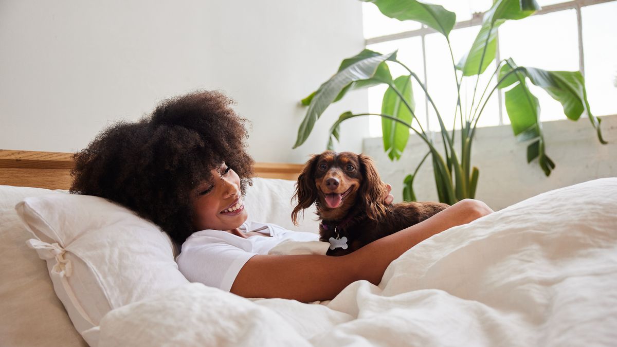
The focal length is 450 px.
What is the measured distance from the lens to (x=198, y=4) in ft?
7.86

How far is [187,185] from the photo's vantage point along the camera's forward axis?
1331mm

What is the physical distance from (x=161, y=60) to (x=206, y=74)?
330 mm

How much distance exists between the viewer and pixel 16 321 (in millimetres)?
955

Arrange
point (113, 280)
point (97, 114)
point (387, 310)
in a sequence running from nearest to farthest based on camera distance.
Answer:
point (387, 310), point (113, 280), point (97, 114)

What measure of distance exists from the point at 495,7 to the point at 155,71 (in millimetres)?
2081

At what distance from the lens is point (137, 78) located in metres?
1.99

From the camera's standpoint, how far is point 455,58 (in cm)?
392

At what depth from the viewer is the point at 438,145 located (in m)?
3.75

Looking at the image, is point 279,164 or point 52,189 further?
point 279,164

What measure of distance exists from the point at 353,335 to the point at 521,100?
10.1 ft

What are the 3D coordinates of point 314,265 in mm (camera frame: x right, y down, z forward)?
(16, 231, 1138)

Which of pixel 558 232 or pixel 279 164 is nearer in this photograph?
pixel 558 232

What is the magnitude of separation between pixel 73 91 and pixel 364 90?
3.00 meters

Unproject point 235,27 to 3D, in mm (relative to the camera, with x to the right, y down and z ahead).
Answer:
(-436, -869, 2684)

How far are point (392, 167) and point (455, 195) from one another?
976 millimetres

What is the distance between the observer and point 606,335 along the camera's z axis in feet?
1.77

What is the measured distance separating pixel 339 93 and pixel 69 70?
63.5 inches

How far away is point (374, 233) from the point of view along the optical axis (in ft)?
4.41

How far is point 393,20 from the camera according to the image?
4203 mm

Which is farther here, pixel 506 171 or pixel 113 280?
pixel 506 171

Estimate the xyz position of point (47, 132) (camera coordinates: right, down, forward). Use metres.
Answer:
(-0.94, -0.15, 1.62)

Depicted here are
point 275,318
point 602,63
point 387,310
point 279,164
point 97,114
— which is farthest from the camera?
point 602,63
